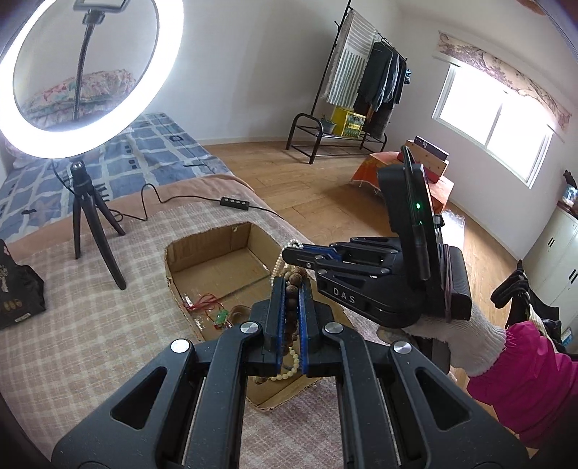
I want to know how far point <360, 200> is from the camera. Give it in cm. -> Somewhere near 150.4 centimetres.
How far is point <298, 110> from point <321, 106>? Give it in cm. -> About 23.9 centimetres, straight-line.
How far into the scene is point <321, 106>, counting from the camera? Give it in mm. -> Roughly 1916 millimetres.
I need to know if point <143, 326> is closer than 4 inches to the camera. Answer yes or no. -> No.
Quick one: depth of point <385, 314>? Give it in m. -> Approximately 0.125 metres.
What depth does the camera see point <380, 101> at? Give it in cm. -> I'd estimate 177.8 centimetres.
